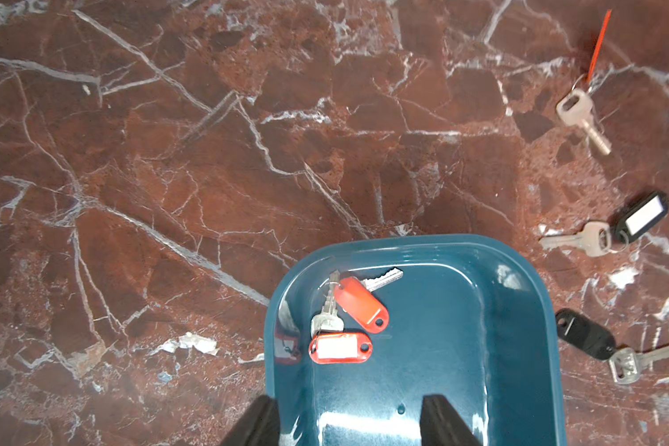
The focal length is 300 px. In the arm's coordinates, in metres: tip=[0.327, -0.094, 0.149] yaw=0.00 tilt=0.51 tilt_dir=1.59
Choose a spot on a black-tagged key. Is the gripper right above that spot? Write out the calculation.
Black-tagged key: pixel (650, 209)
Spot straight below the gripper: (350, 320)
Error right in the image ≈ 0.228 m
Error up in the image ≈ 0.080 m
Image right, in the arm's axes = (cos(yaw), sin(yaw)) = (cos(0.00), sin(0.00)) = (1.000, 0.000)
Image up, in the arm's axes = (-sin(yaw), cos(yaw)) = (0.000, 1.000)
Move = error right · image right + error up · image up = 0.228 · (1.000, 0.000) + 0.080 · (0.000, 1.000) = (0.228, 0.080) m
Target = tip + move = (0.327, -0.094) + (0.228, 0.080) = (0.555, -0.014) m
Distance to move = √(0.228² + 0.080²) = 0.242 m
Lined up (within 0.02 m)? 0.242 ≥ 0.02, so no
